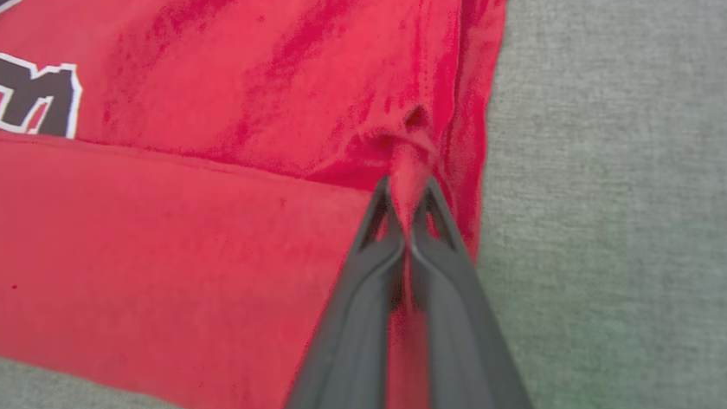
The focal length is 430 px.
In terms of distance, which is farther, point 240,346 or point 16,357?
point 16,357

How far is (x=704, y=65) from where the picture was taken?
0.115 m

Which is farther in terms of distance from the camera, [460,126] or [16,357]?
[16,357]

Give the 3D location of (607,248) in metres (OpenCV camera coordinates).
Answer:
(0.067, 0.012, 0.113)

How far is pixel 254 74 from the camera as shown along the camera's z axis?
0.488 feet

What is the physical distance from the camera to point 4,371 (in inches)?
6.20

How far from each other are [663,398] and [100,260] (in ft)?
0.569

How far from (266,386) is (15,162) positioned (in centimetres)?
12.9

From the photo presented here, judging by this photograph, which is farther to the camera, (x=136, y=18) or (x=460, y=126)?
(x=136, y=18)

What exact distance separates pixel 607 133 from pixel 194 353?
0.141 m

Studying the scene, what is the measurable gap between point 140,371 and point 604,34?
18.3 cm

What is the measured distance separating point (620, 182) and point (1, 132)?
0.744ft

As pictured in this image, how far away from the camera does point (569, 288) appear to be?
0.113 metres

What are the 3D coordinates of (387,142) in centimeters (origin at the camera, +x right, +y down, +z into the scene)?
(0.7, -1.9, 12.5)

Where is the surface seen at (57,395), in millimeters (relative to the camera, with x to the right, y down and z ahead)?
(-99, 62, 150)

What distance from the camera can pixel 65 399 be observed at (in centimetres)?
14.9

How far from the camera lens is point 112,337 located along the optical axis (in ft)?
0.484

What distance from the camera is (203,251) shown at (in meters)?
0.142

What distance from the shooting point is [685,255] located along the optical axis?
10.7 cm

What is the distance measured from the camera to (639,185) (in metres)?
0.113

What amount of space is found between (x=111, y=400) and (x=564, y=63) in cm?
17.9
